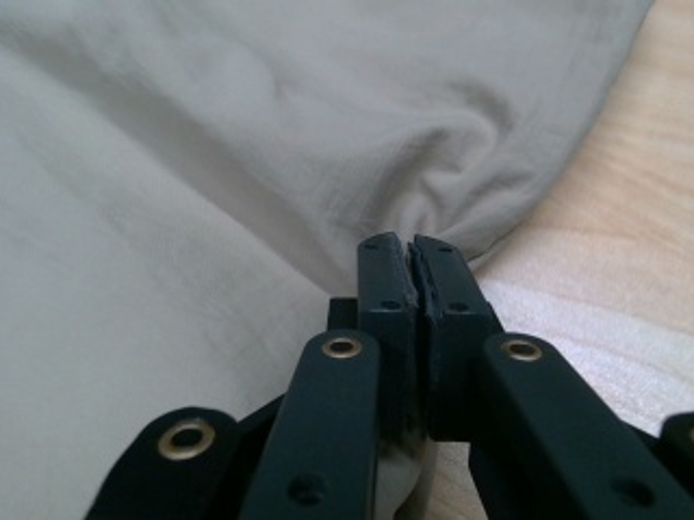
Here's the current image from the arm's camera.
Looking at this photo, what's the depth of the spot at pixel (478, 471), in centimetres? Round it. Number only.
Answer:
8
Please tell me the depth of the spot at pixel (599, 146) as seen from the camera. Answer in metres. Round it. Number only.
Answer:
0.13
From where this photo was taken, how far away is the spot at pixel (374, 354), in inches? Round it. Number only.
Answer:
3
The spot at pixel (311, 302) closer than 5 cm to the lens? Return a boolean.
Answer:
False
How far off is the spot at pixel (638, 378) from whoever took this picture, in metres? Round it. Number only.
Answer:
0.10
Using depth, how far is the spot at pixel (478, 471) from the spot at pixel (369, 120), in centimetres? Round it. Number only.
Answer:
8
